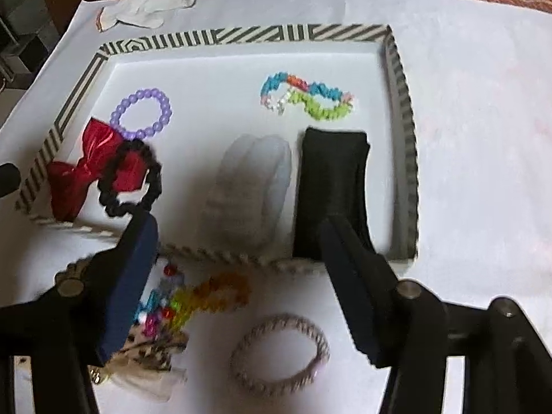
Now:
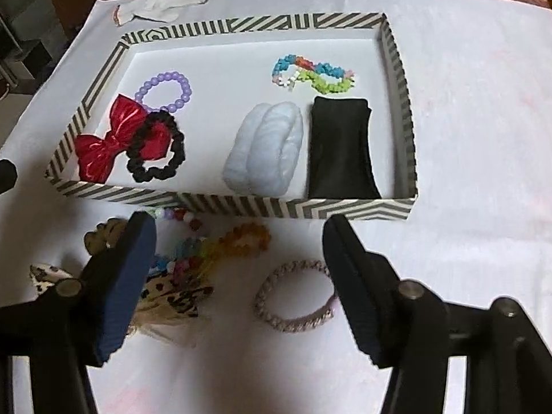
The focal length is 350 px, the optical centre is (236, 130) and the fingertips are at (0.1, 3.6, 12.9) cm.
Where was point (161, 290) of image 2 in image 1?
[132, 341]
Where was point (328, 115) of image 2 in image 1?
[321, 150]
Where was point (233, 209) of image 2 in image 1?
[210, 256]
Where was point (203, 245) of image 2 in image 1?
[177, 295]
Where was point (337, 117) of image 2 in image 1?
[331, 152]
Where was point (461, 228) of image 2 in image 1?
[464, 283]
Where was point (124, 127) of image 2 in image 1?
[97, 154]
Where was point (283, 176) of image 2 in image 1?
[267, 222]
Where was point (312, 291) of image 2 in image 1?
[292, 354]
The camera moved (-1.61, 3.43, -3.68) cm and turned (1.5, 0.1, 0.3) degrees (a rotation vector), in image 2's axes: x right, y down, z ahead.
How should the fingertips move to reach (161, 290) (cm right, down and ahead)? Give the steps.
Same point in image 1: (132, 341)
Lens distortion: too large to triangulate
Depth ≈ 24.2 cm
Right of the camera ≈ -5.7 cm
Down from the camera ≈ 12.2 cm
From the fingertips = (right, down, depth) − fingertips = (-5.7, 12.2, 24.2) − (0.1, 3.6, 12.9) = (-5.8, 8.6, 11.3) cm
Between the fingers? no
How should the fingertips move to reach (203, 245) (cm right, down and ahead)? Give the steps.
Same point in image 1: (177, 295)
Lens distortion: too large to triangulate
Depth ≈ 26.0 cm
Right of the camera ≈ -2.5 cm
Down from the camera ≈ 8.9 cm
From the fingertips = (right, down, depth) − fingertips = (-2.5, 8.9, 26.0) − (0.1, 3.6, 12.9) = (-2.6, 5.3, 13.1) cm
Between the fingers? no
